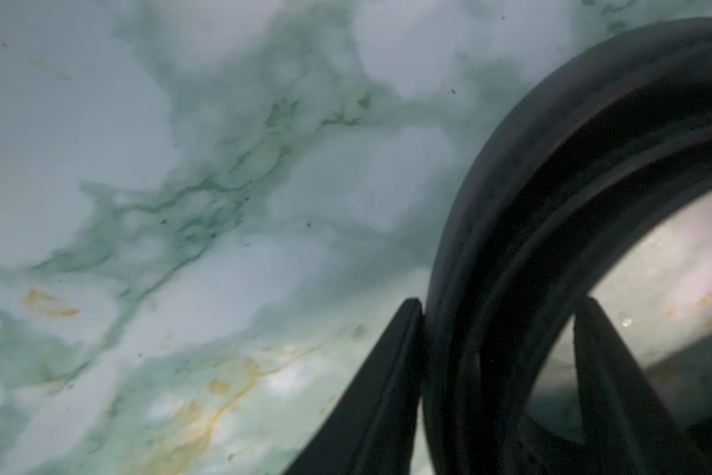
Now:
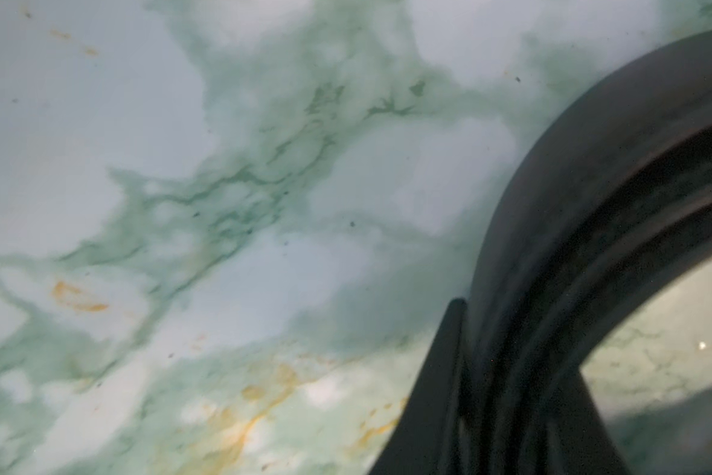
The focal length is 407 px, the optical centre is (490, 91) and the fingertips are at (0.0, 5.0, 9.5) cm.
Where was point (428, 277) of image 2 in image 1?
[380, 270]
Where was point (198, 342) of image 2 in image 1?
[166, 341]
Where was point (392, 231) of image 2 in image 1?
[346, 230]
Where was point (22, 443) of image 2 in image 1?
out of view
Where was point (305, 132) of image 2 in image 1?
[264, 143]
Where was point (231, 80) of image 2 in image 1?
[195, 99]
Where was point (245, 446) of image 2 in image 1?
[212, 437]
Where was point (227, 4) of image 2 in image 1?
[190, 31]
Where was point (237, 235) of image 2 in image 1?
[202, 239]
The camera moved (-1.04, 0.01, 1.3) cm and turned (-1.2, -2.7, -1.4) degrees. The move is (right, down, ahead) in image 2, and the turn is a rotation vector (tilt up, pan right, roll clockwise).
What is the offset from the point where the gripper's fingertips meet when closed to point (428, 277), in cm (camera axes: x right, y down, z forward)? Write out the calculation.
Match in image 1: (380, 270)
Lens distortion: small
Corrected for the turn = (380, 270) rotated by (1.2, 2.7, 1.4) degrees = (397, 255)
Parallax in x = 397 - 428 = -31 px
Pixels from centre = 397 - 490 = -93 px
Depth = (focal length · move right - pixels from centre · move ahead) / parallax = (407 · (-1.04) - (-93) · 1.3) / (-31) = (-423.28 - (-120.9)) / (-31) = -302.38 / (-31) = 9.8 cm
Right of the camera ≈ -1.5 cm
Down from the camera ≈ 4.2 cm
Offset = (right, down, depth) - fingertips = (-1.5, 4.2, 9.8) - (0.0, 5.0, 9.5) = (-1.5, -0.8, 0.3) cm
Would the fingertips close on that exact spot? maybe
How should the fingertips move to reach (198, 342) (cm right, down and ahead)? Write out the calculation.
Match in image 1: (166, 341)
Lens distortion: small
Corrected for the turn = (166, 341) rotated by (1.2, 2.7, 1.4) degrees = (194, 314)
Parallax in y = 314 - 342 = -28 px
Pixels from centre = 314 - 91 = 223 px
Depth = (focal length · move down - pixels from centre · move ahead) / parallax = (407 · 0.01 - 223 · 1.3) / (-28) = (4.07 - 289.9) / (-28) = -285.83 / (-28) = 10.2 cm
Right of the camera ≈ -7.4 cm
Down from the camera ≈ 5.9 cm
Offset = (right, down, depth) - fingertips = (-7.4, 5.9, 10.2) - (0.0, 5.0, 9.5) = (-7.4, 0.9, 0.7) cm
Would the fingertips close on that exact spot? no
